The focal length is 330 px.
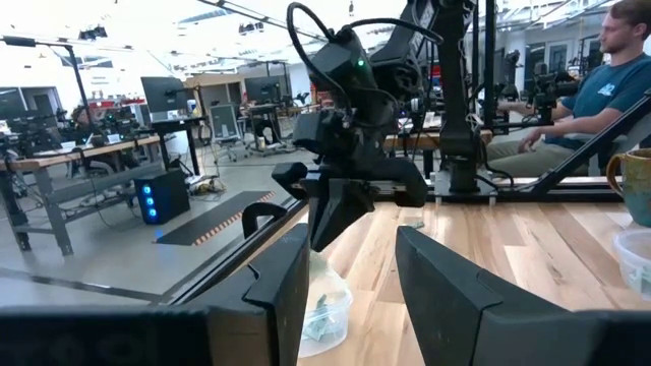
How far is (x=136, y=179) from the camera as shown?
3294 mm

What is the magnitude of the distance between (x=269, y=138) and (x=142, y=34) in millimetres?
2458

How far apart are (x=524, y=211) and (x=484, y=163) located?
4.98 inches

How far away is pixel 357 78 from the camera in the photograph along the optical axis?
0.35 metres

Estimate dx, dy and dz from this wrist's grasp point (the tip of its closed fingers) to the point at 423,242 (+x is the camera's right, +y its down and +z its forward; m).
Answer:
(0.016, -0.003, -0.019)

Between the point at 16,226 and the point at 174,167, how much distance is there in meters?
1.46

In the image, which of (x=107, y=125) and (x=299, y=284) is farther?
(x=107, y=125)

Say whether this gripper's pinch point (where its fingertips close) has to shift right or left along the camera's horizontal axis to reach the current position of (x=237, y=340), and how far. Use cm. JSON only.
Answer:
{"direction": "left", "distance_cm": 2.3}

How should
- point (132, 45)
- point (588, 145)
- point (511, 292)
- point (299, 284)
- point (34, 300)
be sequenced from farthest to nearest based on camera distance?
1. point (132, 45)
2. point (34, 300)
3. point (588, 145)
4. point (299, 284)
5. point (511, 292)

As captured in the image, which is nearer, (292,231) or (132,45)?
(292,231)

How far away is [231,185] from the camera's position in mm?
4181

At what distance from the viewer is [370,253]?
1.815 feet

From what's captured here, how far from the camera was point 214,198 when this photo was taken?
4056 mm

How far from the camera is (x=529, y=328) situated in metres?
0.04

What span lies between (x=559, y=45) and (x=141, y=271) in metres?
5.50

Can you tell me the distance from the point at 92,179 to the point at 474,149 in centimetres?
375.1

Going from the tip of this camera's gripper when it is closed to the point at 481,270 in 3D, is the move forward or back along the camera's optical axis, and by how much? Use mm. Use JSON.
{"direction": "back", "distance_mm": 36}

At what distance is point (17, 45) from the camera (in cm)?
414.1

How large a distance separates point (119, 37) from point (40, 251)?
340.0 cm

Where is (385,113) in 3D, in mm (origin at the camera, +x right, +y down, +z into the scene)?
(66, -84, 380)

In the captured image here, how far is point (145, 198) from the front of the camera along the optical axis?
3.28 metres

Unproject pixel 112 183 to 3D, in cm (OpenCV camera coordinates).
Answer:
(-220.1, -2.4, 333.9)

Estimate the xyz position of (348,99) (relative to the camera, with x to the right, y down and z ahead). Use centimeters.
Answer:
(2.2, -9.2, 35.0)

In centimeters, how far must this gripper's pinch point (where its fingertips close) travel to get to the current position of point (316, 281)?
31.5

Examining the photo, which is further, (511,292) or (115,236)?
(115,236)

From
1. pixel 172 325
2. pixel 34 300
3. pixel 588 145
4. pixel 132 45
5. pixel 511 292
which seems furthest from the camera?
pixel 132 45

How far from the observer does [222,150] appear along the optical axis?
552.5 centimetres
